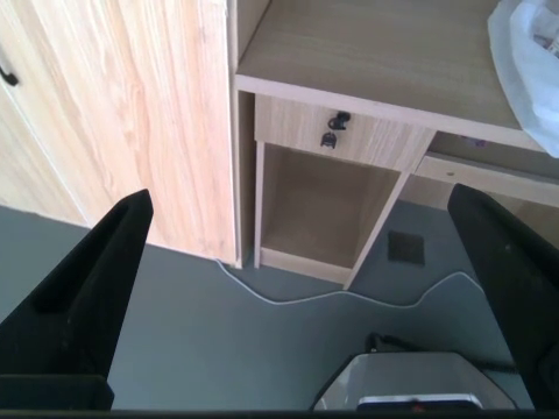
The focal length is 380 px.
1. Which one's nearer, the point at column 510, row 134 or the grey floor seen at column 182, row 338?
The point at column 510, row 134
